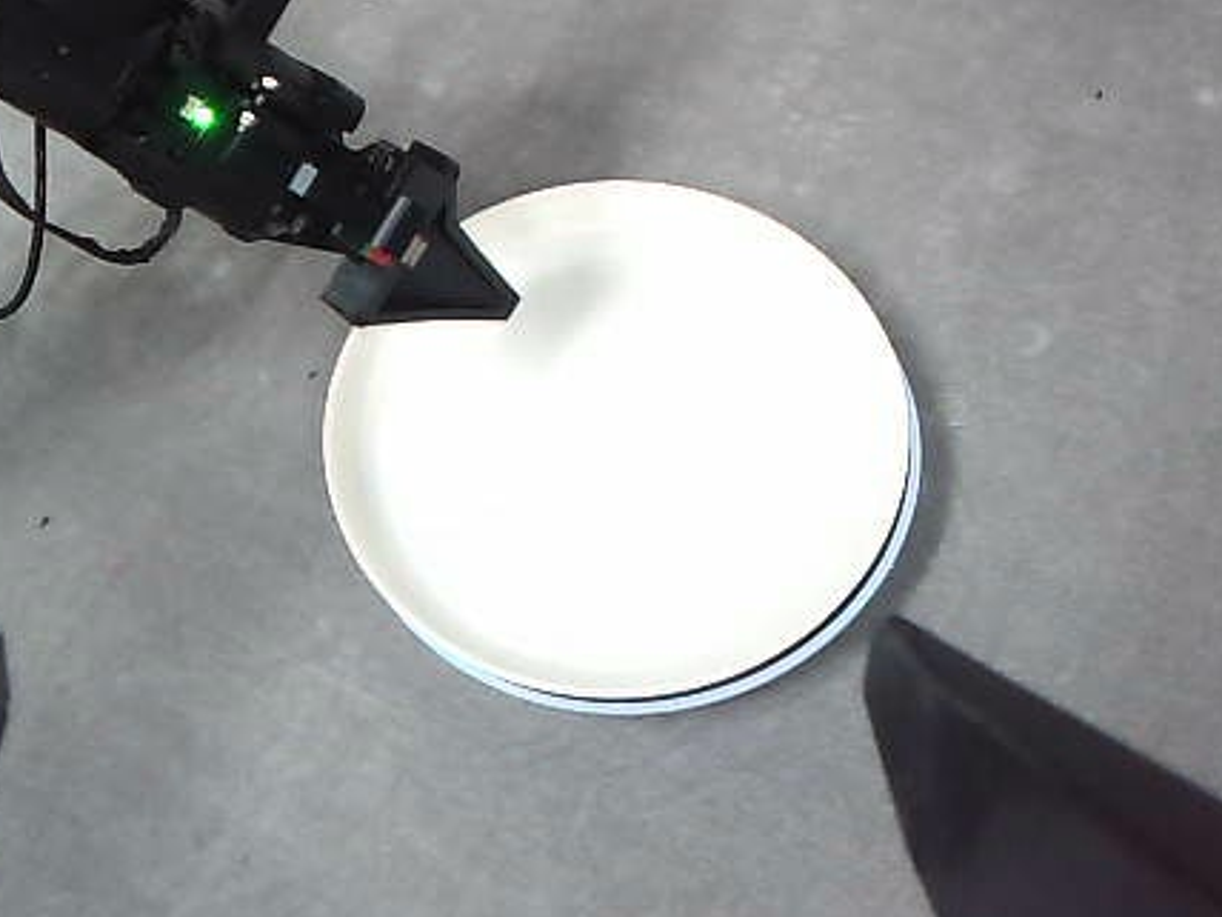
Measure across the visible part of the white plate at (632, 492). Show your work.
True size ≈ 20.2 cm
Opposite edges: (430, 643), (824, 258)
Size in the image = √((824 − 430)² + (643 − 258)²) = 551 px
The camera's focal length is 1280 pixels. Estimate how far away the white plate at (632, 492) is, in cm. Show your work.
Depth = focal length × true size ÷ size in the image = 1280 × 20.2 ÷ 551 = 46.9 cm
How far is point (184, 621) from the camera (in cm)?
47.9
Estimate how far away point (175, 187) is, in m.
0.39
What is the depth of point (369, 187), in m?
0.41
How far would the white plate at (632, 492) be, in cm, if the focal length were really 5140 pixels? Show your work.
Depth = focal length × true size ÷ size in the image = 5140 × 20.2 ÷ 551 = 188.4 cm
